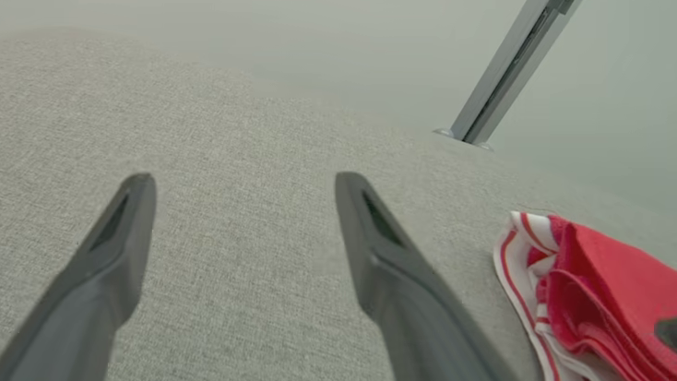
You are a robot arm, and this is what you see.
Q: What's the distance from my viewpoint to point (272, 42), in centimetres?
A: 72.6 centimetres
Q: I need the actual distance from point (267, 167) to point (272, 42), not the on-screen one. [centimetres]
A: 48.9 centimetres
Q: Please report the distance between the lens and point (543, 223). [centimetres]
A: 27.4 centimetres
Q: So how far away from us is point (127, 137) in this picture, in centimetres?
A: 27.3 centimetres
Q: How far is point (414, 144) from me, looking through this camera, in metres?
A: 0.415 metres
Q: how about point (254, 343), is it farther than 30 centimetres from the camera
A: nope
